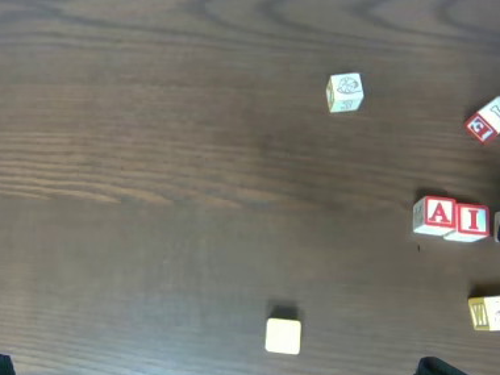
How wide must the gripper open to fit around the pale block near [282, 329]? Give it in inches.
My estimate is 1.2 inches.

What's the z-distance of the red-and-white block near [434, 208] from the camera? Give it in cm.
40.7 centimetres, roughly.

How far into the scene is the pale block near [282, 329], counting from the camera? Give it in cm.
Maybe 39.3 centimetres.

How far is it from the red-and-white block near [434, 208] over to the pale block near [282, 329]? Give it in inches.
The distance is about 7.3 inches.

